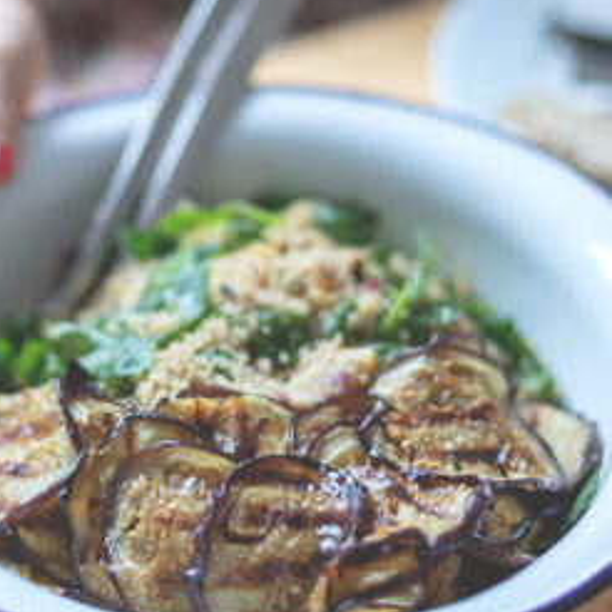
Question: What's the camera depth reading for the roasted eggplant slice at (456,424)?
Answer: 67.4 centimeters.

